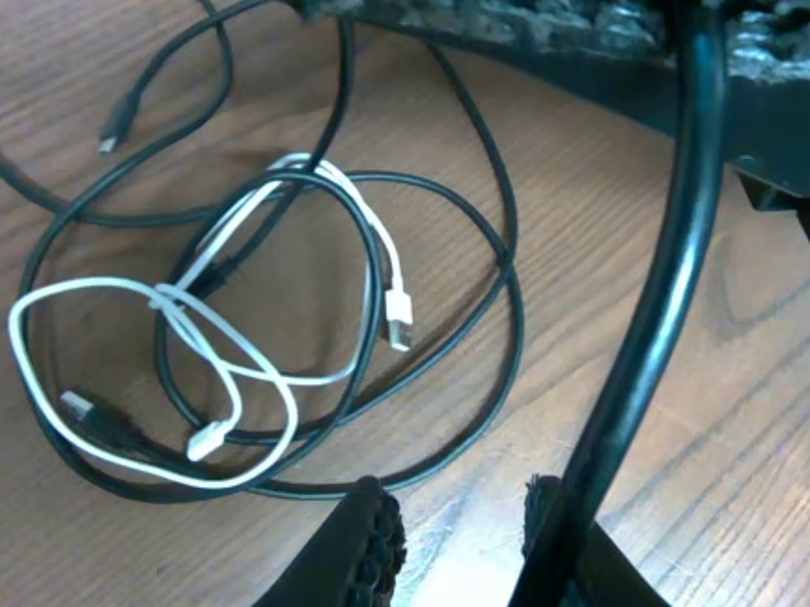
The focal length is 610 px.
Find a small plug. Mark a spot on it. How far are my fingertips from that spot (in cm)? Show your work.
Where the fingertips would meet: at (454, 513), depth ≈ 9.5 cm
Small plug: at (400, 307), depth ≈ 28.1 cm
Forward = object depth − fingertip depth = 28.1 − 9.5 = 18.6 cm
Right of the fingertips ≈ -2.7 cm
Down from the fingertips ≈ -3.0 cm
Total distance = √(forward² + right² + down²) = √(18.6² + (-2.7)² + (-3.0)²) = 19.0 cm
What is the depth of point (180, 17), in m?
0.303
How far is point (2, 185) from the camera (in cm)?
26.4
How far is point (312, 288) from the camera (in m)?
0.278
